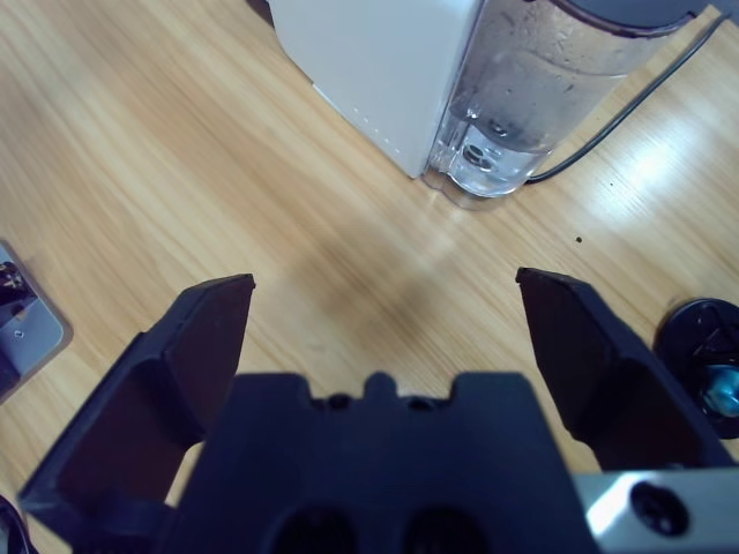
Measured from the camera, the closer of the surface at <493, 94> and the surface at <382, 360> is the surface at <493, 94>.
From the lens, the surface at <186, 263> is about 10.3 inches away.
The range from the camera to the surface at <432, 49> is 6.9 inches.
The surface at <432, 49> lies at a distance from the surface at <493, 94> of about 1.5 inches.
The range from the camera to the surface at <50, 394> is 9.3 inches.
